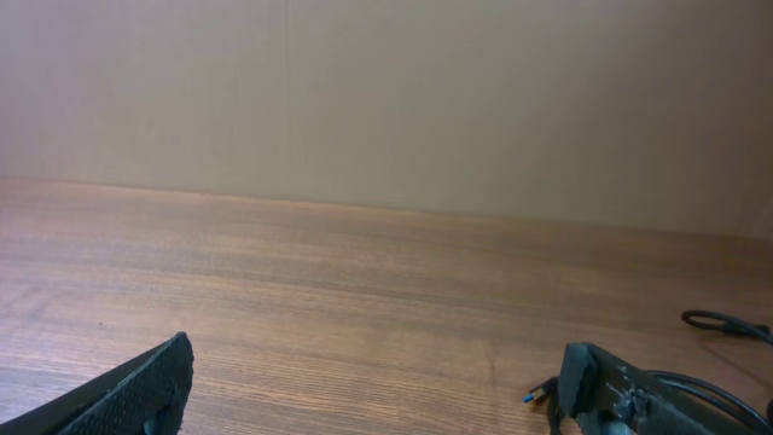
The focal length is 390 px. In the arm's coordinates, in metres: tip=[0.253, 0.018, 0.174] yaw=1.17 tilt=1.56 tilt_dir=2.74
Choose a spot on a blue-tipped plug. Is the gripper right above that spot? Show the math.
Blue-tipped plug: at (540, 393)
Where the gripper would land: below the image
Gap right in the image: about 0.135 m
Gap up in the image: about 0.154 m
Image right, in the arm's axes = (cos(yaw), sin(yaw)) = (cos(1.17), sin(1.17)) = (0.390, 0.921)
Image up, in the arm's axes = (-sin(yaw), cos(yaw)) = (-0.921, 0.390)
Move = gap right * image right + gap up * image up = 0.135 * (0.390, 0.921) + 0.154 * (-0.921, 0.390) = (-0.089, 0.184) m
Goal = tip + move = (0.253, 0.018) + (-0.089, 0.184) = (0.164, 0.202) m
Length of the move = sqrt((-0.089)^2 + 0.184^2) = 0.204 m
Lined up (within 0.02 m)? 0.204 >= 0.02, so no
